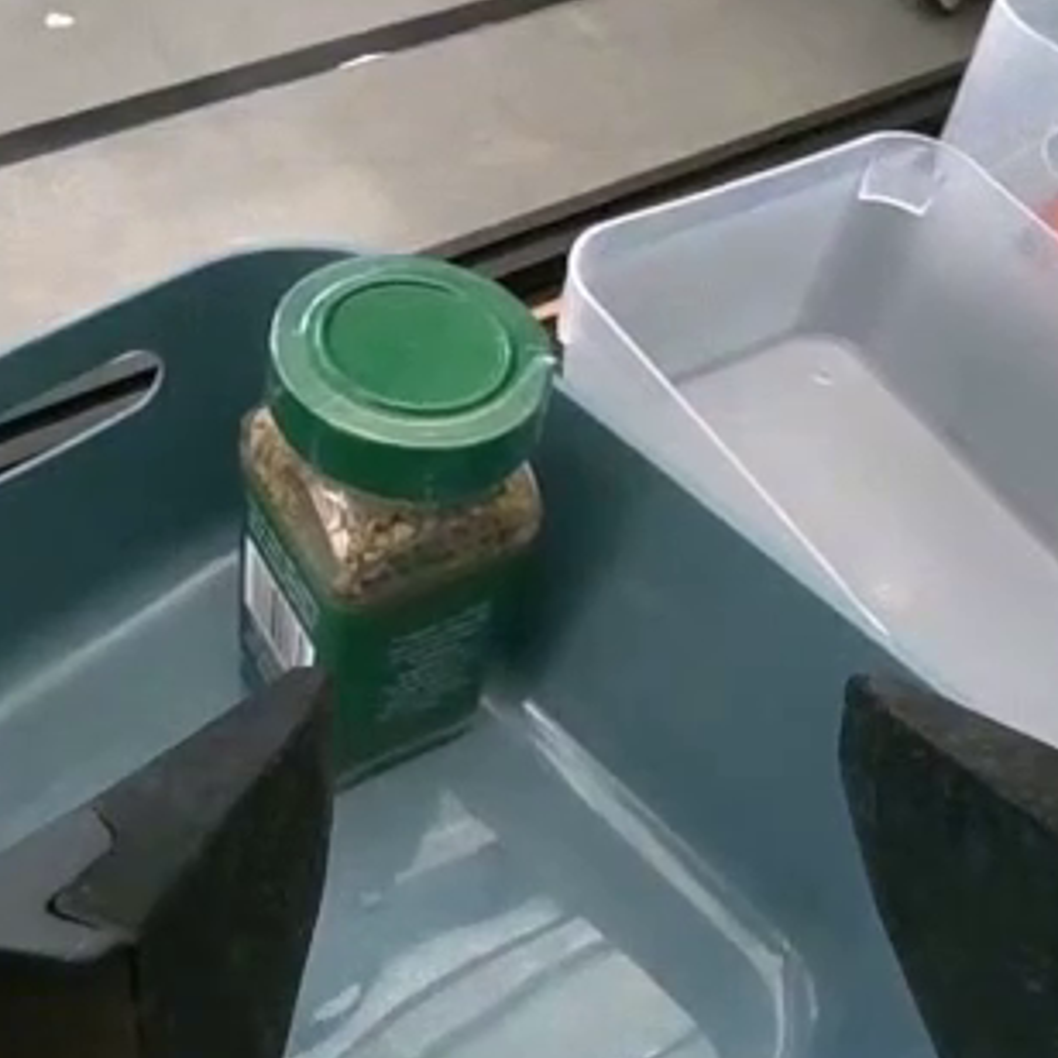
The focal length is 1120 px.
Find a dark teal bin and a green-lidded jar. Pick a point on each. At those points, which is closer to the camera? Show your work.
Dark teal bin: pixel (599, 966), depth ≈ 23.0 cm
Green-lidded jar: pixel (393, 496), depth ≈ 17.6 cm
Comparison: 17.6 < 23.0
Answer: green-lidded jar
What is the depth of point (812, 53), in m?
1.95
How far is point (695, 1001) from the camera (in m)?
0.23
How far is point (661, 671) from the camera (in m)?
0.23
